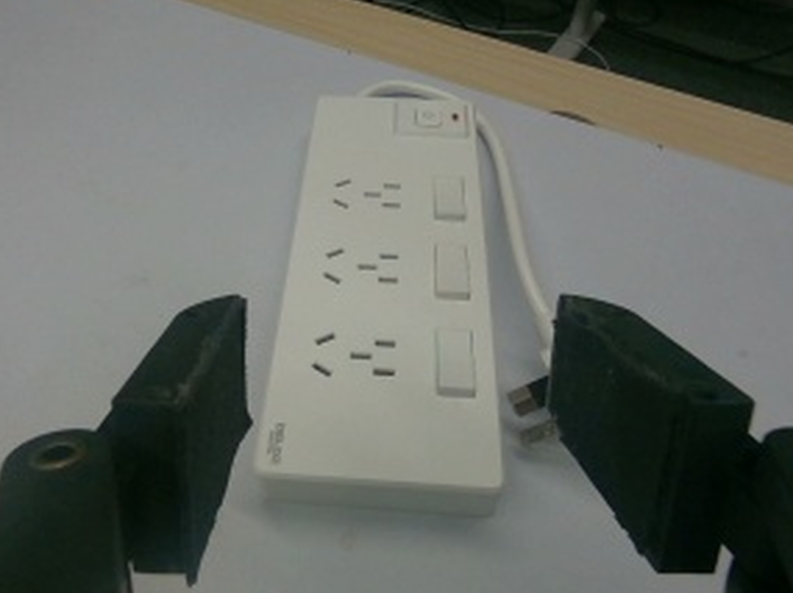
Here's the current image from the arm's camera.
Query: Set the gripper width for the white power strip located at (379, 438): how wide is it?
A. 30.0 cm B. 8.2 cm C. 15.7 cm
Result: B.
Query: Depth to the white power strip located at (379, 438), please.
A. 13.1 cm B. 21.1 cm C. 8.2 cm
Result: B.
